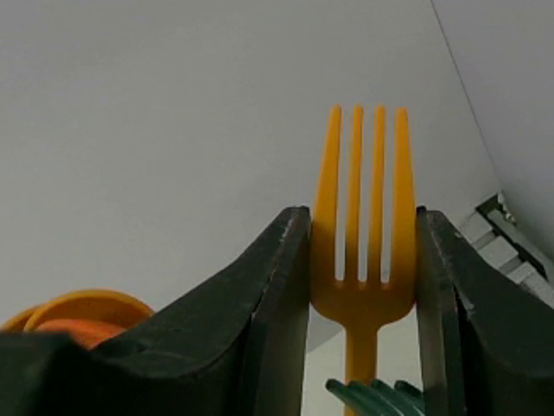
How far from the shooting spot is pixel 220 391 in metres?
0.06

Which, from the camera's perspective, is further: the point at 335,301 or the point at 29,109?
the point at 29,109

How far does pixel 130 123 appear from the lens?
353 millimetres

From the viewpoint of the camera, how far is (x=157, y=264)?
40.3cm

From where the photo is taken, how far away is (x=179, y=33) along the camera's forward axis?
335mm

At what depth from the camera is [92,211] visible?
374mm

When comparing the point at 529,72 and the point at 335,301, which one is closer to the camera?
the point at 335,301

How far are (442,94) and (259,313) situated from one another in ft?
1.11

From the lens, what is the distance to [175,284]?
16.33 inches

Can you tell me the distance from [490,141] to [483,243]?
7.1 centimetres

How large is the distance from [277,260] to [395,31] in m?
0.29

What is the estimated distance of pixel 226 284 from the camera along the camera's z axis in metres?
0.10

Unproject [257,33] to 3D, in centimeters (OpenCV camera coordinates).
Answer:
(-1.0, -9.2, 34.6)

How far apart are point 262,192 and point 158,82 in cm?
9.2

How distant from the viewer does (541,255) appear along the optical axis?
0.42 metres

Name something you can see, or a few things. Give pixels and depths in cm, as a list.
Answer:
- orange fork (364, 304): 13.7 cm

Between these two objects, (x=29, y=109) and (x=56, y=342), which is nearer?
(x=56, y=342)

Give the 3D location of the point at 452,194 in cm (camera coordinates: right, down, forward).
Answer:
(11.9, -0.9, 44.6)
